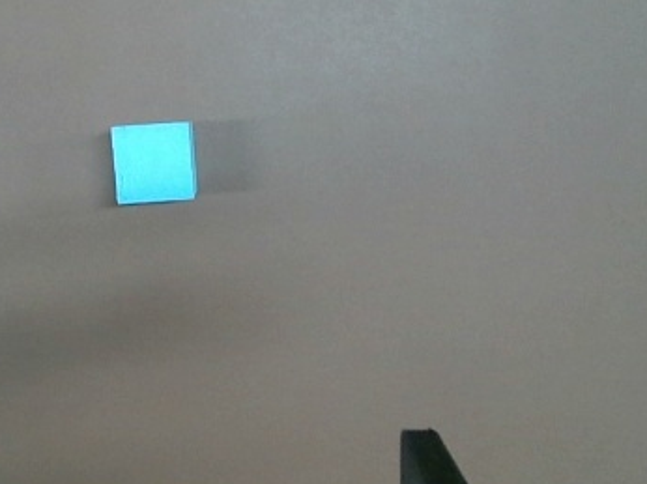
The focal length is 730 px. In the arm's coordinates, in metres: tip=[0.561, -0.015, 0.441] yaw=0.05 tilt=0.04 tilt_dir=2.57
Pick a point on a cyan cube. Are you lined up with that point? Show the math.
Cyan cube: pixel (152, 152)
Spot straight below the gripper: (237, 199)
Error right in the image ≈ -0.062 m
Error up in the image ≈ 0.044 m
Image right, in the arm's axes = (cos(yaw), sin(yaw)) = (cos(0.05), sin(0.05)) = (0.999, 0.050)
Image up, in the arm's axes = (-sin(yaw), cos(yaw)) = (-0.050, 0.999)
Move = error right × image right + error up × image up = -0.062 × (0.999, 0.050) + 0.044 × (-0.050, 0.999) = (-0.064, 0.041) m
Goal = tip + move = (0.561, -0.015) + (-0.064, 0.041) = (0.497, 0.026) m
Length of the move = √((-0.064)² + 0.041²) = 0.076 m
Lined up (within 0.02 m)? 0.076 ≥ 0.02, so no
